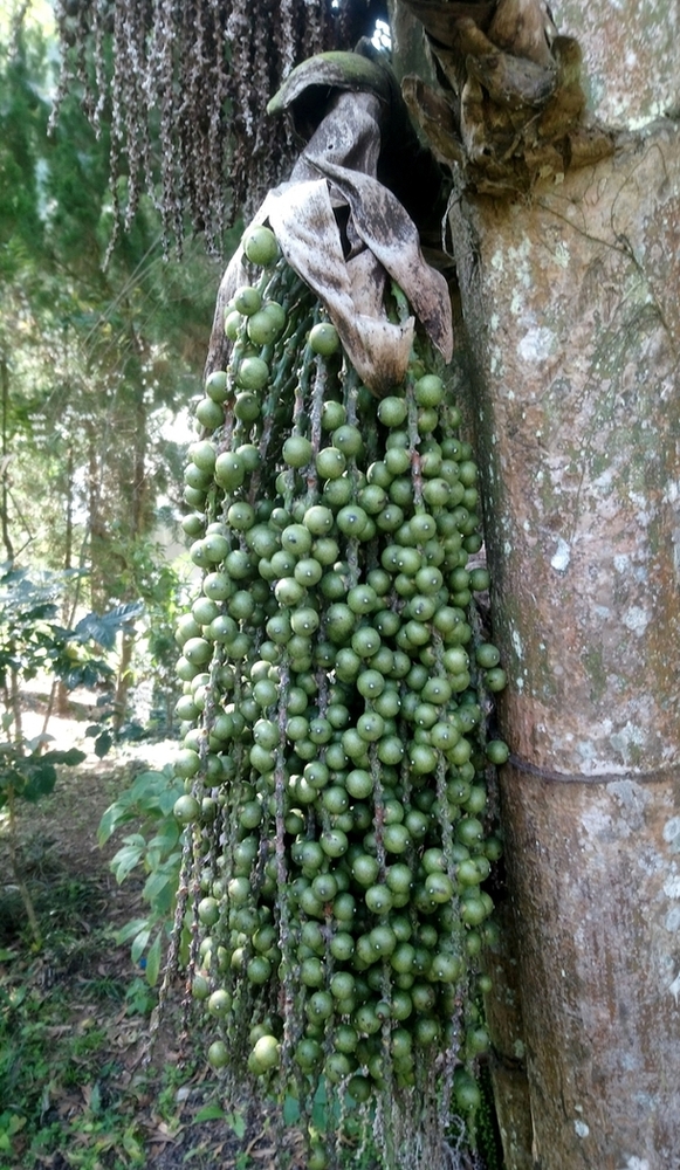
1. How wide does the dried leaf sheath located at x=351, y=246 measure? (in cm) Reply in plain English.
Best guess: 13 cm.
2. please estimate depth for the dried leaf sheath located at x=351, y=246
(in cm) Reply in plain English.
72 cm from the camera.
